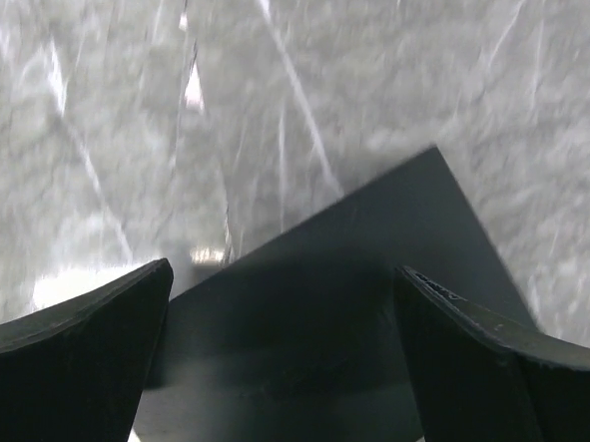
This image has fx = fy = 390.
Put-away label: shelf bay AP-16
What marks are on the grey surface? Pale streaks and scratches
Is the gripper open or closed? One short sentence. The gripper is open.
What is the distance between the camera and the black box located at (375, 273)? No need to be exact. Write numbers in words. One hundred seventy-nine millimetres.
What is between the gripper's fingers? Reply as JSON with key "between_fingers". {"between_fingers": "dark, smooth object with straight edges"}
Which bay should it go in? Bay AP-16
